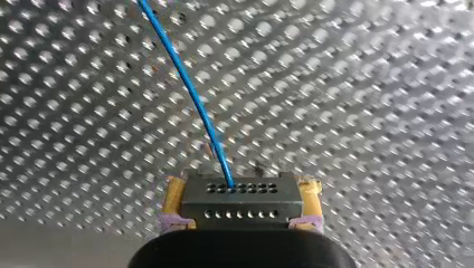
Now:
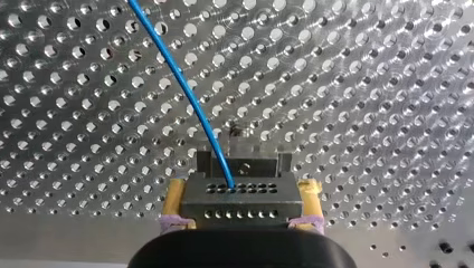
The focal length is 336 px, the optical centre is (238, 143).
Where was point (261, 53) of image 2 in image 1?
[270, 76]
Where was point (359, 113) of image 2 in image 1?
[362, 141]
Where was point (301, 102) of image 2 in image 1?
[306, 125]
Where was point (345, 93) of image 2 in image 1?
[350, 120]
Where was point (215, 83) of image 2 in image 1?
[224, 100]
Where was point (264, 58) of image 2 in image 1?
[273, 81]
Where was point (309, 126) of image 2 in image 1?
[312, 149]
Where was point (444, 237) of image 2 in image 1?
out of view
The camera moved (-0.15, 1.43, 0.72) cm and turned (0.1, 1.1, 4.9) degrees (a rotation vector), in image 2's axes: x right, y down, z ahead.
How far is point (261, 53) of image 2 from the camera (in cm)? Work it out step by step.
Match in image 1: (270, 76)
Lens distortion: small
With the camera's turn undone = (270, 76) rotated by (-0.1, -1.1, -4.9) degrees = (258, 74)
Parallax in y = 74 - 53 = 21 px
Pixels from centre = 74 - 143 = -69 px
Depth = (focal length × move down - pixels from centre × move ahead) / parallax = (336 × 1.43 - (-69) × 0.72) / 21 = (480.48 - (-49.68)) / 21 = 530.16 / 21 = 25.2 cm
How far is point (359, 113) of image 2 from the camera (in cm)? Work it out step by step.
Match in image 1: (362, 141)
Lens distortion: small
With the camera's turn undone = (362, 141) rotated by (-0.1, -1.1, -4.9) degrees = (354, 131)
Parallax in y = 131 - 113 = 18 px
Pixels from centre = 131 - 143 = -12 px
Depth = (focal length × move down - pixels from centre × move ahead) / parallax = (336 × 1.43 - (-12) × 0.72) / 18 = (480.48 - (-8.64)) / 18 = 489.12 / 18 = 27.2 cm
